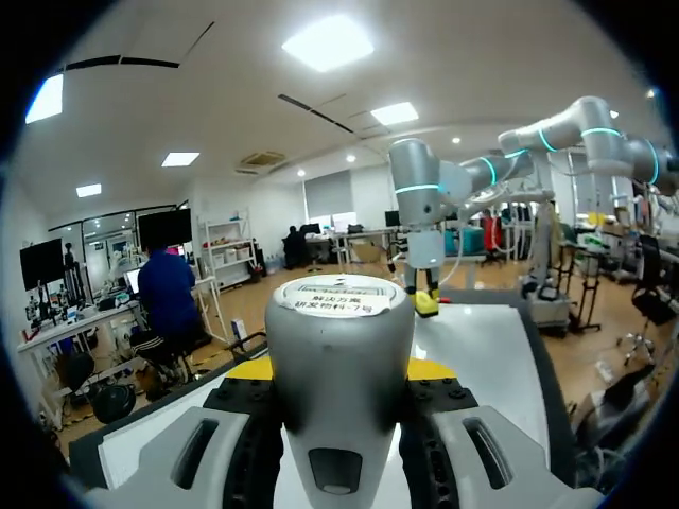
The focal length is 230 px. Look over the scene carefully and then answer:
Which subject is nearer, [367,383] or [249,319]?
[367,383]

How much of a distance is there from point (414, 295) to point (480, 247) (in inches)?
51.04

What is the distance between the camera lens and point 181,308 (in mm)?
1245

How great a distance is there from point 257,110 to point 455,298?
2.900 m

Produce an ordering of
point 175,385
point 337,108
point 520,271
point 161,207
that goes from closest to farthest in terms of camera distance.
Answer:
point 175,385, point 337,108, point 520,271, point 161,207

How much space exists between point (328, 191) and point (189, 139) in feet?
12.872

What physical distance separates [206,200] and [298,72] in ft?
12.241

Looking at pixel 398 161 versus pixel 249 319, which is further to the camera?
pixel 249 319

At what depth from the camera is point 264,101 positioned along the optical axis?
199.7 centimetres

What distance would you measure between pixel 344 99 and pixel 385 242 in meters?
3.544

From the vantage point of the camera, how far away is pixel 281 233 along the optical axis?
5.736 m

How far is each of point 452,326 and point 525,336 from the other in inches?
7.75

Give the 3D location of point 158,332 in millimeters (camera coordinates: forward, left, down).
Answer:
(1082, 1273, 478)

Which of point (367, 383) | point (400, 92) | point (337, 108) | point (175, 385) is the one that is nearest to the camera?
point (367, 383)

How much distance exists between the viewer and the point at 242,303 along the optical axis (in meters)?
3.357

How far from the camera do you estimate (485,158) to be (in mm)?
527

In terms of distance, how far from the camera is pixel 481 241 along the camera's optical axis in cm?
150.8

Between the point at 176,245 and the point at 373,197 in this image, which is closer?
the point at 176,245

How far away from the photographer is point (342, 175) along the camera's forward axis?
553.8 centimetres

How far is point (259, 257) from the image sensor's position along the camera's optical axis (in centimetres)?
515.4

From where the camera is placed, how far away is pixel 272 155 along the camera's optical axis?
3.861m

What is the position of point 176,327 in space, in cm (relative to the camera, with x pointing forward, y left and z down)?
(117.9, 115.8, 44.5)

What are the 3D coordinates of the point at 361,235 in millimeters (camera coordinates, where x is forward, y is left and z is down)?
(5355, -385, -637)
